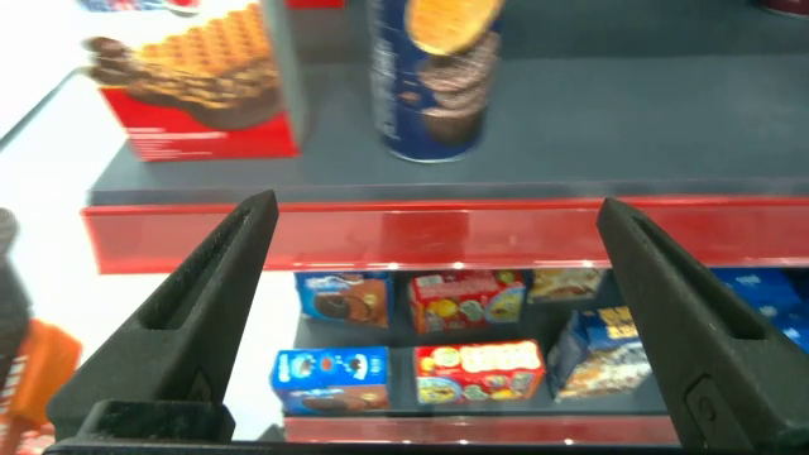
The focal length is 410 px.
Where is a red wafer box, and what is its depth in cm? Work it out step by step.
Position in the image: (487, 372)
Opposite edges: (417, 376), (544, 368)
Apparent size = √((544 - 417)² + (376 - 368)²) = 127 px
Actual size ≈ 14.5 cm
Depth = focal length · actual size / apparent size = 410 · 14.5 / 127 = 46.8 cm
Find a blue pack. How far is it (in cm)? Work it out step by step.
Position in the image: (330, 381)
Opposite edges: (271, 382), (387, 379)
Apparent size = √((387 - 271)² + (382 - 379)²) = 116 px
Actual size ≈ 13.2 cm
Depth = focal length · actual size / apparent size = 410 · 13.2 / 116 = 46.7 cm
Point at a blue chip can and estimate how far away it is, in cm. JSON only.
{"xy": [431, 89], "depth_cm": 20.0}
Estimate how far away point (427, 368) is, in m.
0.47
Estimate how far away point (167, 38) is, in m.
0.19
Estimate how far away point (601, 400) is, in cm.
49.9
